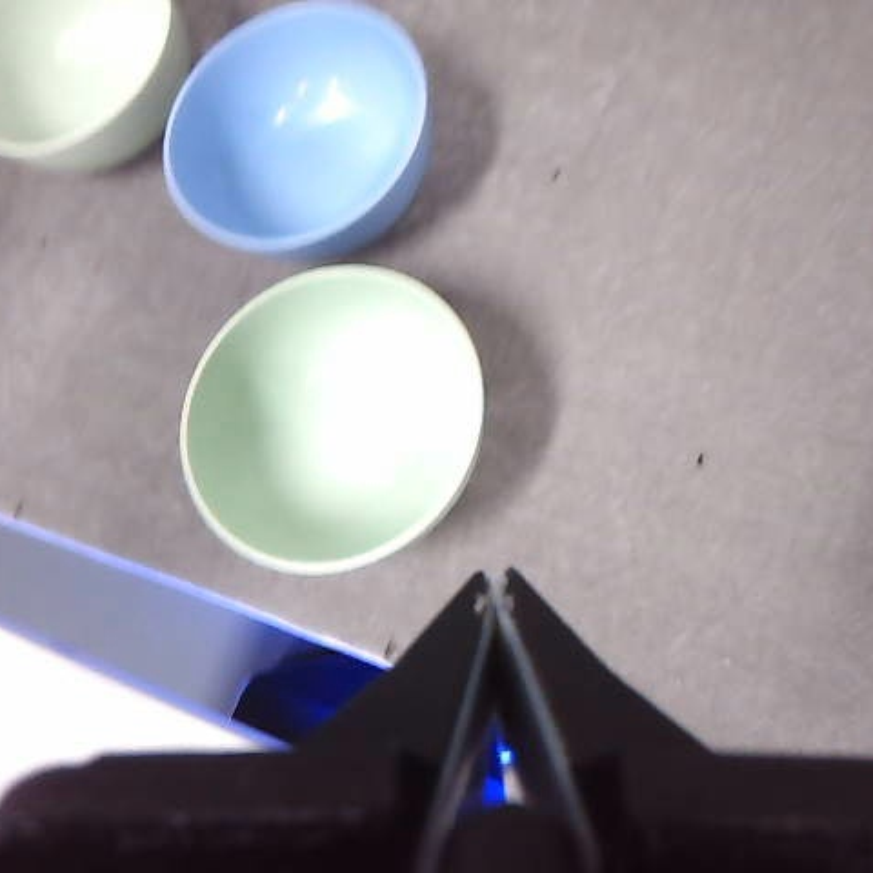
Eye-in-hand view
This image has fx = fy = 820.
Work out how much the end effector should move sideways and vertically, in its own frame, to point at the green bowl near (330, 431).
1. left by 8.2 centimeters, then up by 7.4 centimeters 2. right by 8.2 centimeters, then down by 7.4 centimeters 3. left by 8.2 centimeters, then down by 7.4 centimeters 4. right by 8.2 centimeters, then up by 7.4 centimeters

3

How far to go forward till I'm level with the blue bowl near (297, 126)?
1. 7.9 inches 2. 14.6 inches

2

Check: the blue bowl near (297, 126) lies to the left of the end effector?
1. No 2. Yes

2

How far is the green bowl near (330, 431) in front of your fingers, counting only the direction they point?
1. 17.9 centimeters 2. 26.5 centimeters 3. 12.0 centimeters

2

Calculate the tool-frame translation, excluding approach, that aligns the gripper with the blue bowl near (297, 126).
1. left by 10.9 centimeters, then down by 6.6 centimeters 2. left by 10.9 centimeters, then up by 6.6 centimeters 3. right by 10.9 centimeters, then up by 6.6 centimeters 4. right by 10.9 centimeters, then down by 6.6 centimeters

2

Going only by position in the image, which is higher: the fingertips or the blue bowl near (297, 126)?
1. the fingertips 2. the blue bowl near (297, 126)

2

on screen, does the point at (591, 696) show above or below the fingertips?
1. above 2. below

2

